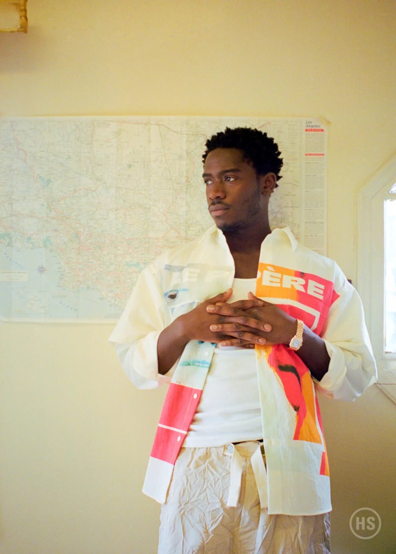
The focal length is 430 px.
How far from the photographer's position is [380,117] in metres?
1.94

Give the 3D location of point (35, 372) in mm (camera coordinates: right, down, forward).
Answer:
(-732, 430, 1941)

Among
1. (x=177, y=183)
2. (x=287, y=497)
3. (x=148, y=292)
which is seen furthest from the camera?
(x=177, y=183)

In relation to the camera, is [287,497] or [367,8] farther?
[367,8]

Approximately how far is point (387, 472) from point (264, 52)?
6.39 ft

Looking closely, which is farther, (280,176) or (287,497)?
(280,176)

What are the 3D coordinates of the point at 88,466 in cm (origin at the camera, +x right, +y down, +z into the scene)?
(-48, 84, 190)

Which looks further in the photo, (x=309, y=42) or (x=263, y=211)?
(x=309, y=42)

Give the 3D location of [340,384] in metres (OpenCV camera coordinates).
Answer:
(0.48, 0.36, 1.44)

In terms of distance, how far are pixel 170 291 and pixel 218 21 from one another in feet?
4.24

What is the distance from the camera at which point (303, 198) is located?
1.92m

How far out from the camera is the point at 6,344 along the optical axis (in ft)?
6.41

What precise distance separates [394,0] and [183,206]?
133 centimetres

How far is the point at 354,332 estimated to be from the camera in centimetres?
153

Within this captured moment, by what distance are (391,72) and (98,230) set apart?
4.93ft

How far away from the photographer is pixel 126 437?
6.23ft

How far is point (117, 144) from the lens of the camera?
6.39ft

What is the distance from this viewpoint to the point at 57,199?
196 cm

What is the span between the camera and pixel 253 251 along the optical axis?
63.8 inches

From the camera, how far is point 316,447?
53.4 inches

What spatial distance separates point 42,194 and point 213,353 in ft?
3.68

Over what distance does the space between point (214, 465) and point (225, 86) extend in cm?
157

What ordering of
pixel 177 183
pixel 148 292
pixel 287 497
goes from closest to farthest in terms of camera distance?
pixel 287 497, pixel 148 292, pixel 177 183
